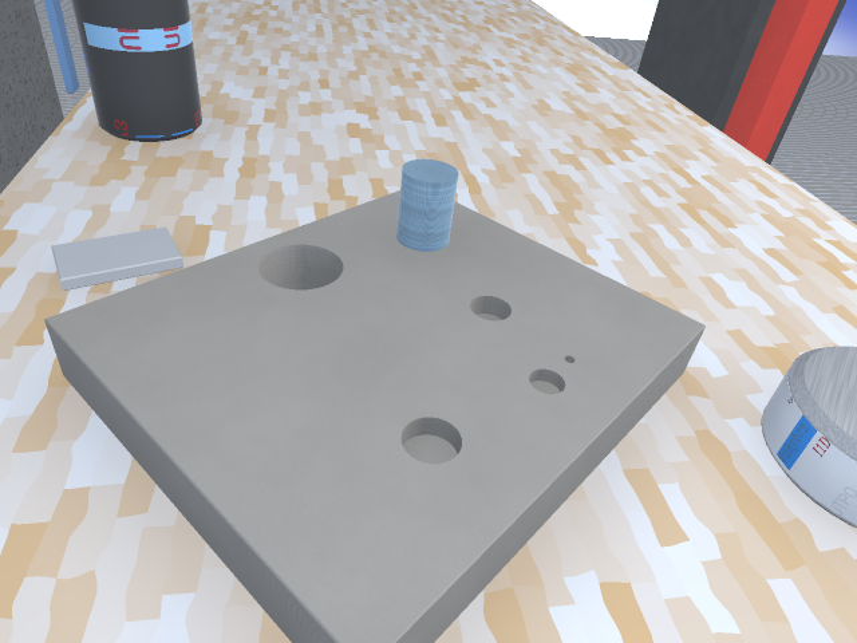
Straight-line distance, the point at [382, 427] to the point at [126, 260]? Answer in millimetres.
Approximately 187 mm.

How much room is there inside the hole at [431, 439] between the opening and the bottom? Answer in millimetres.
Approximately 9 mm.

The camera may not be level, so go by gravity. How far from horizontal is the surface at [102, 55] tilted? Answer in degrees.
Approximately 90°.

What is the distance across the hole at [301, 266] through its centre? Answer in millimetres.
Approximately 39 mm.

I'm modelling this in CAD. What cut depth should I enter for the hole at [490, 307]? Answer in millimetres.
Approximately 10 mm.

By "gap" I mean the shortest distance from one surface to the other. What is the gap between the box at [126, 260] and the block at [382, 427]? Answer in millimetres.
Approximately 43 mm.

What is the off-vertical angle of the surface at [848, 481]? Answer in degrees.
Approximately 0°.

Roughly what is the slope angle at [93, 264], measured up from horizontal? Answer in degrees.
Approximately 0°.

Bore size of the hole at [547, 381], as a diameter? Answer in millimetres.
Approximately 14 mm.

